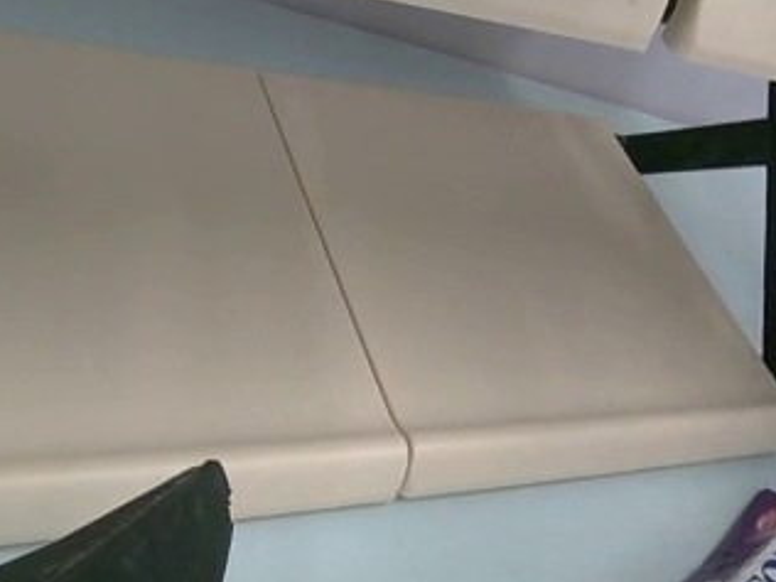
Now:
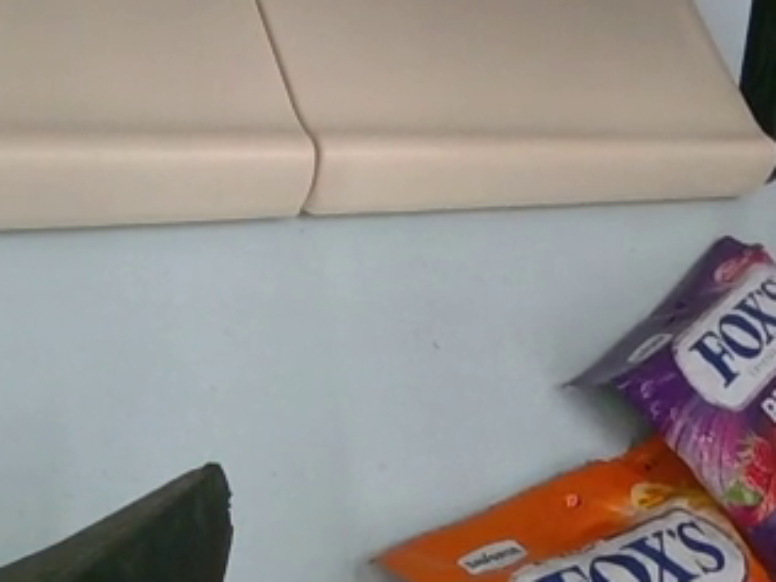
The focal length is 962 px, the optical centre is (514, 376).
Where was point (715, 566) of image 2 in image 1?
out of view
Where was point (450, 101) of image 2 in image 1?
[515, 395]
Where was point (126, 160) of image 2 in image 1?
[260, 465]
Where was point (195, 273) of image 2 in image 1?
[312, 553]
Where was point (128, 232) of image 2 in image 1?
[260, 521]
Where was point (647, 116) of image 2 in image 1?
[683, 392]
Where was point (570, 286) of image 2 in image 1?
[629, 543]
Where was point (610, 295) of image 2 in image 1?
[664, 549]
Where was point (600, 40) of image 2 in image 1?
[637, 332]
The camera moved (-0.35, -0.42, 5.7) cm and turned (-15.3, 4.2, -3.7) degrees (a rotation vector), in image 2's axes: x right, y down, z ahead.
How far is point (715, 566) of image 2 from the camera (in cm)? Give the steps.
Same point in image 1: out of view, so can't triangulate
Depth ≈ 29.4 cm
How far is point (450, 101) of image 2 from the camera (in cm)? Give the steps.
Same point in image 1: (515, 395)
Lens distortion: small
Without the rotation = (515, 395) rotated by (15.3, -4.2, 3.7) degrees = (450, 131)
Shift in y = 131 − 101 = 30 px
Pixels from centre = 131 − 376 = -245 px
Depth = (focal length × move down − pixels from centre × move ahead) ÷ shift = (962 × (-0.42) − (-245) × 5.7) ÷ 30 = (-404.04 − (-1396.5)) ÷ 30 = 992.46 ÷ 30 = 33.1 cm
